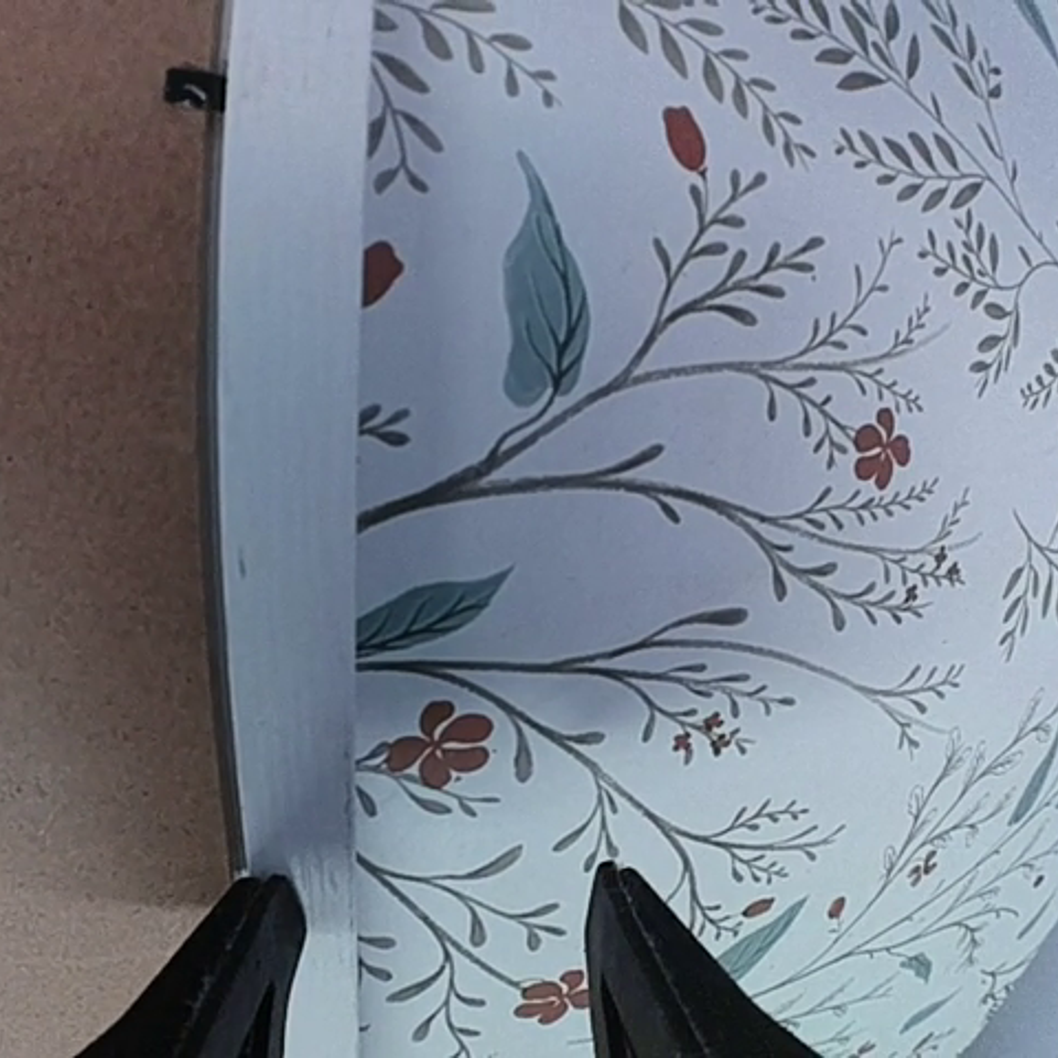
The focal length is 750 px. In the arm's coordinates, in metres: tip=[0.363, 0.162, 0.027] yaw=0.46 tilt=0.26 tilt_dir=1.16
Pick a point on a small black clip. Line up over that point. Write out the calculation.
Small black clip: pixel (192, 87)
Where the gripper would land: (406, 818)
Offset right in the image ~ -0.023 m
Offset up in the image ~ 0.103 m
Image right, in the arm's axes = (cos(yaw), sin(yaw)) = (cos(0.46), sin(0.46)) = (0.896, 0.444)
Image up, in the arm's axes = (-sin(yaw), cos(yaw)) = (-0.444, 0.896)
Move = offset right * image right + offset up * image up = -0.023 * (0.896, 0.444) + 0.103 * (-0.444, 0.896) = (-0.066, 0.082) m
Target = tip + move = (0.363, 0.162) + (-0.066, 0.082) = (0.297, 0.244) m
Distance to move = sqrt((-0.066)**2 + 0.082**2) = 0.105 m
Lined up before the move (within 0.02 m)? 0.105 >= 0.02, so no
